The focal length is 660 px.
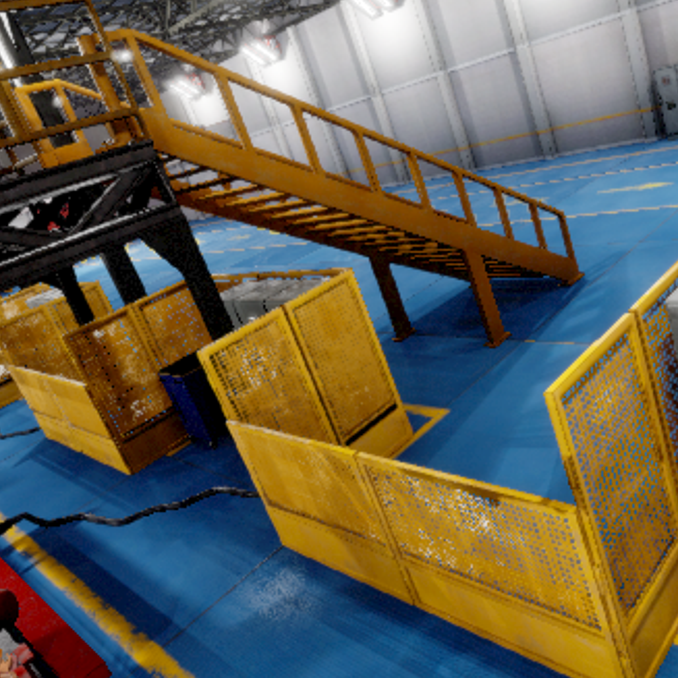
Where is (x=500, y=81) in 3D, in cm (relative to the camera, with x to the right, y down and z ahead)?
(604, -955, 2324)

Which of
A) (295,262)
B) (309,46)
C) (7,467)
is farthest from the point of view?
(309,46)

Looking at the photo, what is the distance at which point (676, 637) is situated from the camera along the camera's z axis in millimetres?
4315

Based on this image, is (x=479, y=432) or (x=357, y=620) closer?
(x=357, y=620)

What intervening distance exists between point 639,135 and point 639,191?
6822 millimetres

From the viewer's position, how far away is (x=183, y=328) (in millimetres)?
10818

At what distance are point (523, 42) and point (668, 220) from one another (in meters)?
12.4

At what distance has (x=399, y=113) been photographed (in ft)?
91.3

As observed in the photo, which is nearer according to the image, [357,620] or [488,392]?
[357,620]

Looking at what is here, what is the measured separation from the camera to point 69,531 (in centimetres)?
956

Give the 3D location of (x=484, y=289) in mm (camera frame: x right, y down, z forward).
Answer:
(2207, -758, 9610)

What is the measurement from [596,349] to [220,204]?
22.4ft

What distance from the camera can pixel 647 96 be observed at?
62.7 feet

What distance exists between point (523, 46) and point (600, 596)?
2188 cm

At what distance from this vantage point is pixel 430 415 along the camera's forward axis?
28.2ft

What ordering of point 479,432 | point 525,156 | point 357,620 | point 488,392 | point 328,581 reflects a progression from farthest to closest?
point 525,156, point 488,392, point 479,432, point 328,581, point 357,620

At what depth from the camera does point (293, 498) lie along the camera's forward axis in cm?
656

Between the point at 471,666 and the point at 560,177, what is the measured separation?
57.0ft

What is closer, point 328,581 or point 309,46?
point 328,581

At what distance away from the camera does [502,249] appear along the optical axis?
9831 mm

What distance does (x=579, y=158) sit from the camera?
21.2 metres

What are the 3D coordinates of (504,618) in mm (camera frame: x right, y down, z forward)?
(1220, 1986, 4750)

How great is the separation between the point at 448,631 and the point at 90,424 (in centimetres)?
730
